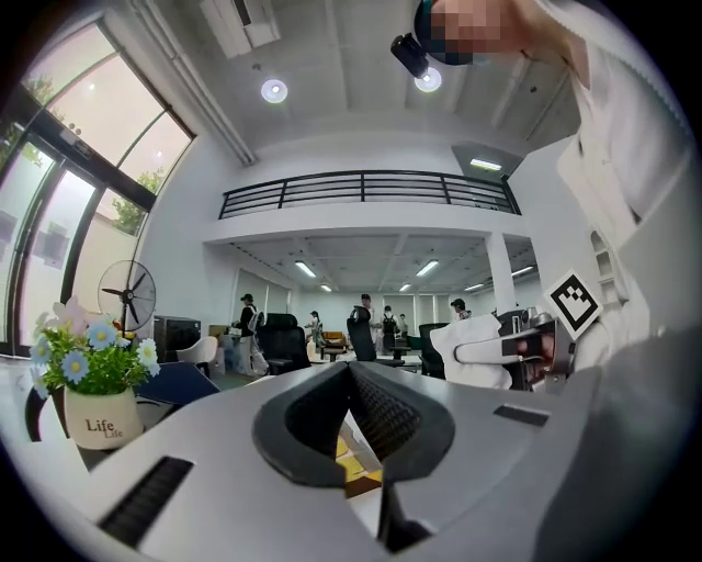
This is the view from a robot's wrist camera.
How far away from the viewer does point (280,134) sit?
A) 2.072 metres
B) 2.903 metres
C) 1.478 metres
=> B) 2.903 metres
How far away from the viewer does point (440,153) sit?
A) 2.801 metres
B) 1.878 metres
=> A) 2.801 metres
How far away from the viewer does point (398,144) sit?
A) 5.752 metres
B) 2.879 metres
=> B) 2.879 metres
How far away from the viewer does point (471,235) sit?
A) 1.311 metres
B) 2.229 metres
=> B) 2.229 metres
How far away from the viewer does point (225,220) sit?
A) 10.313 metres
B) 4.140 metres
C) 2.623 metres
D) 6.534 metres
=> C) 2.623 metres
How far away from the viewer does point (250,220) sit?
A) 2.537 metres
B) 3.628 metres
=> A) 2.537 metres
